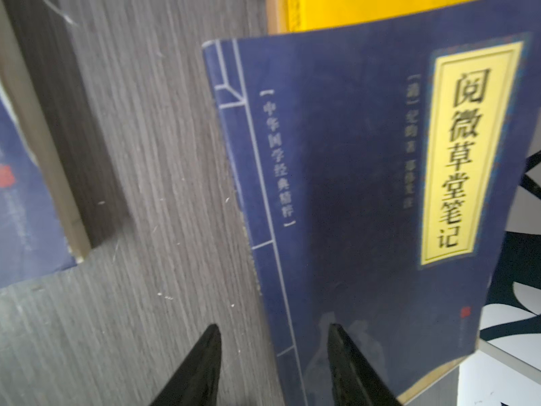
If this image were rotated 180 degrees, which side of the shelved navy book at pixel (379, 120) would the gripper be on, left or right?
right
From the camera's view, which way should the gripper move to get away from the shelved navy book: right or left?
left
